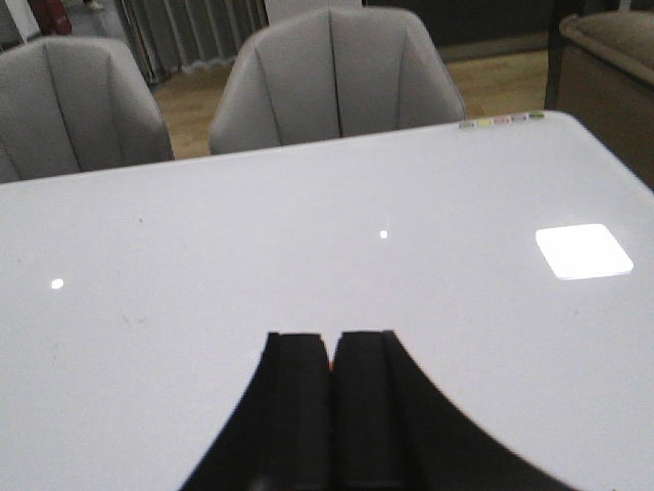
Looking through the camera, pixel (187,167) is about 0.849 m away.
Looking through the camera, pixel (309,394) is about 0.088 m away.
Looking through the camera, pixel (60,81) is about 1.119 m away.
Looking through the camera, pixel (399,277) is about 0.556 m away.
